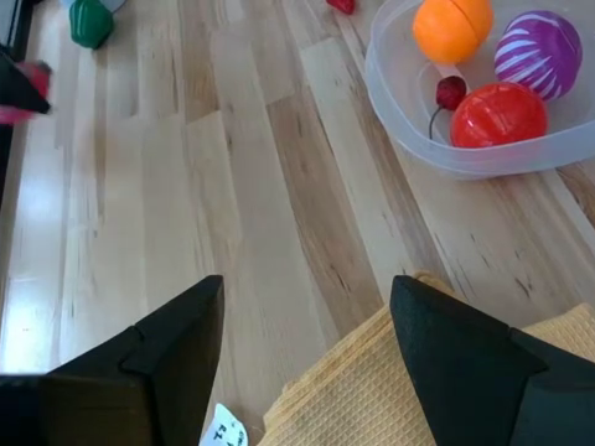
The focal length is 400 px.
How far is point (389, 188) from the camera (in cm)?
30.0
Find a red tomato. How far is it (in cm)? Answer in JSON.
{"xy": [501, 113], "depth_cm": 24.4}
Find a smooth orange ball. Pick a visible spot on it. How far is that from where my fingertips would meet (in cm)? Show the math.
Where the fingertips would meet: at (316, 297), depth ≈ 11.0 cm
Smooth orange ball: at (454, 22), depth ≈ 27.7 cm
Forward = object depth - fingertip depth = 27.7 - 11.0 = 16.7 cm
Right of the fingertips ≈ 11.1 cm
Down from the fingertips ≈ -16.1 cm
Total distance = √(forward² + right² + down²) = √(16.7² + 11.1² + (-16.1)²) = 25.7 cm
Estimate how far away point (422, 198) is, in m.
0.29
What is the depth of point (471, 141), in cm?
25.4
